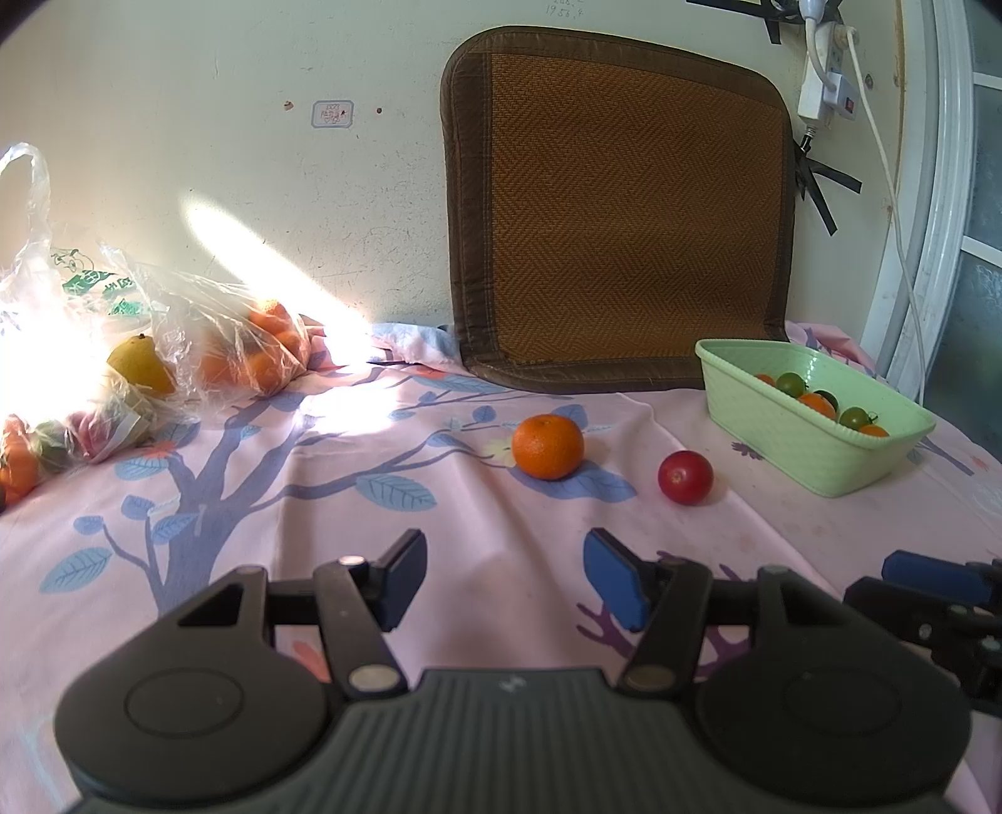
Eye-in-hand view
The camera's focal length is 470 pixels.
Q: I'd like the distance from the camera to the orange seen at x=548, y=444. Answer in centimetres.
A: roughly 23.6 centimetres
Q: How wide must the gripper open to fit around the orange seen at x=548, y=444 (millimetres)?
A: roughly 38 millimetres
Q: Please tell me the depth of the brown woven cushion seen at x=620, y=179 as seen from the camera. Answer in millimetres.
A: roughly 368 millimetres
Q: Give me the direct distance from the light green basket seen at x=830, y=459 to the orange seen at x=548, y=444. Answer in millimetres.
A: roughly 170 millimetres
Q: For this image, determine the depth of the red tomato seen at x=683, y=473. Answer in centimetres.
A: roughly 22.5 centimetres
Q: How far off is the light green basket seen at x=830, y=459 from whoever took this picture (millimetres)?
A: roughly 230 millimetres
